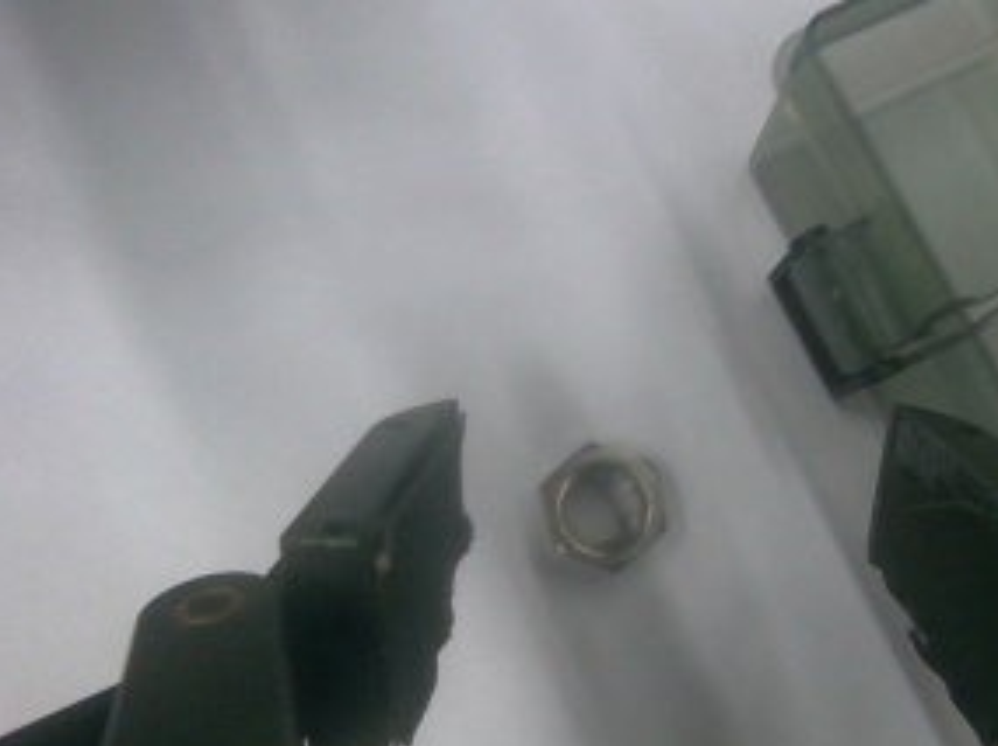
Width of the hex nut at pixel [604, 506] please. Measure in centimeters. No need to be exact. Format: JSON
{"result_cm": 2}
Let me know the depth of the hex nut at pixel [604, 506]. Measure in centimeters. No need to be exact. Format: JSON
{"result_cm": 13}
